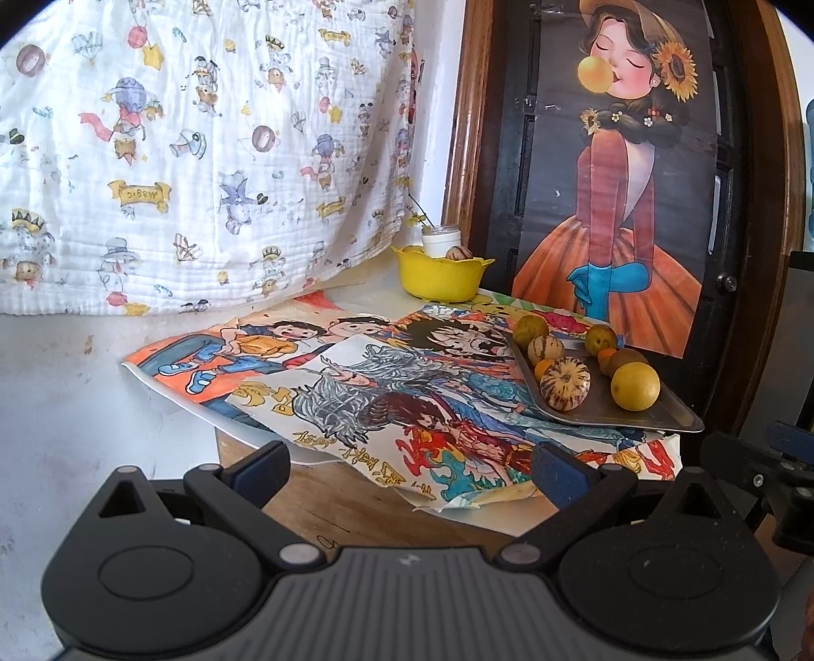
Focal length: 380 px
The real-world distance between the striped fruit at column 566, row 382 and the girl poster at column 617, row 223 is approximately 0.854m.
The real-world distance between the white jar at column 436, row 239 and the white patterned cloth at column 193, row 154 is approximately 0.515m.
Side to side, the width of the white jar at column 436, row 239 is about 0.080m.
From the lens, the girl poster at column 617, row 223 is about 0.939m away.
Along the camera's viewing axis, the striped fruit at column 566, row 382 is 0.341m out.
